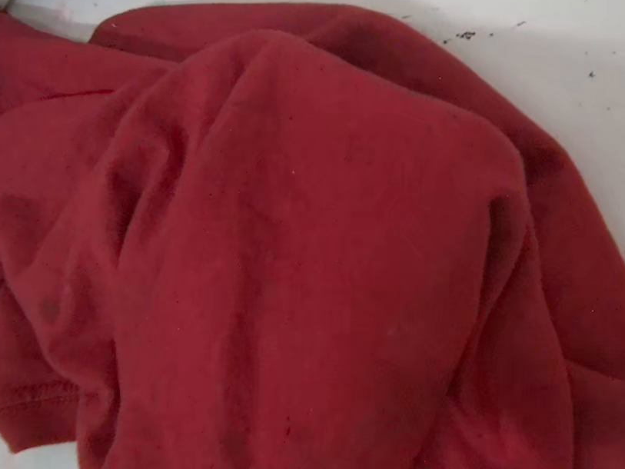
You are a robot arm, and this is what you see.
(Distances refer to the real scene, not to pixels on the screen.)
The distance separating pixel [579, 270] and pixel [567, 458] is roughly 5.3 cm.
The distance separating pixel [135, 114] and pixel [504, 296] is roughly 15.7 cm.
The distance separating pixel [451, 73] and pixel [327, 72] is roughly 4.9 cm.
Of pixel [327, 72] and pixel [579, 270], the lower depth value goes to pixel [579, 270].
